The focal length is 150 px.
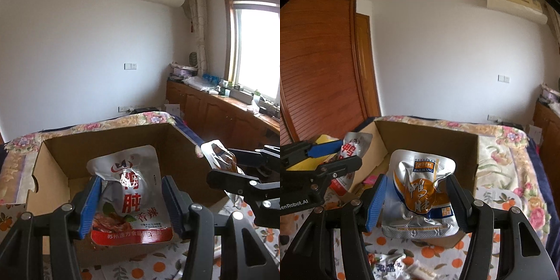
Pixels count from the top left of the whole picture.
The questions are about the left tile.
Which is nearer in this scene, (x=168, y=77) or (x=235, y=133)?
(x=235, y=133)

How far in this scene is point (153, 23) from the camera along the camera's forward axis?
1.49 meters

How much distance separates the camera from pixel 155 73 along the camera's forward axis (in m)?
1.92

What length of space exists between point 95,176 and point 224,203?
0.654ft

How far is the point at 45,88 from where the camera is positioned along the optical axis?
1409 millimetres

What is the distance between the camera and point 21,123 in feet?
4.73

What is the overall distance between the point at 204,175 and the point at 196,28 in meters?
2.08

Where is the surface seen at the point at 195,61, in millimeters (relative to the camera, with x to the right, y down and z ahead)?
(844, -1184, 1856)

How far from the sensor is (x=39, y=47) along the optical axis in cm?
111.1

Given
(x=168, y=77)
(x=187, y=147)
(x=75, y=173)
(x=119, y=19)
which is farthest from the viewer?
(x=168, y=77)

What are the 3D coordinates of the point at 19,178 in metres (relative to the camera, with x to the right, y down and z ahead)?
(-0.624, 0.201, 0.541)

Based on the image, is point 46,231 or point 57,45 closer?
point 46,231

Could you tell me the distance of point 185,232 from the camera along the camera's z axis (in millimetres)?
63

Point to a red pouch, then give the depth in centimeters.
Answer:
(131, 195), 10.9 centimeters

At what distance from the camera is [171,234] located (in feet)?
0.32

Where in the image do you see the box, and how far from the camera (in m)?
(110,141), 0.317 m

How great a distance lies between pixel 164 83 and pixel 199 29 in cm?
100.6

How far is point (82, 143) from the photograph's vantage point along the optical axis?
294mm

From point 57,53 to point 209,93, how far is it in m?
1.78
